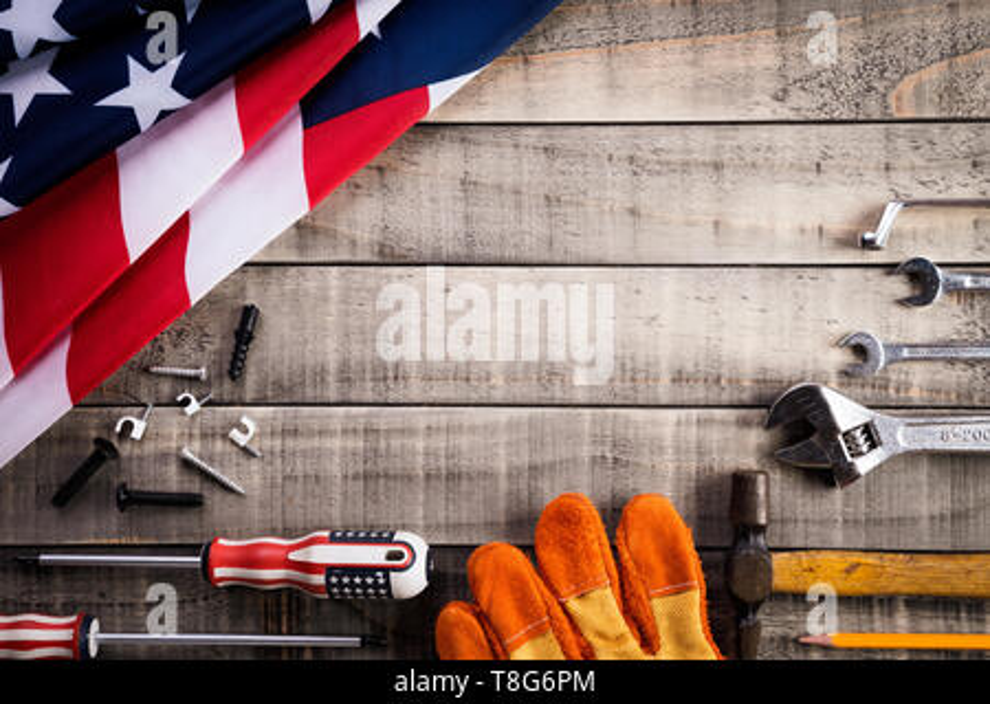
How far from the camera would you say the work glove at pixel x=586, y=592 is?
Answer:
49.9 cm.
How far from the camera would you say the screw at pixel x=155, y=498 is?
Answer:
52.1 cm.
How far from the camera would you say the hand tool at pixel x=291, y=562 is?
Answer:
49.9 cm.
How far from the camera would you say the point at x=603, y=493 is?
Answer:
52.4 cm.
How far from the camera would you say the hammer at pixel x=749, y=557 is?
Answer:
49.8 cm.
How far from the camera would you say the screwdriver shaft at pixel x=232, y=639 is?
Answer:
51.5 cm.
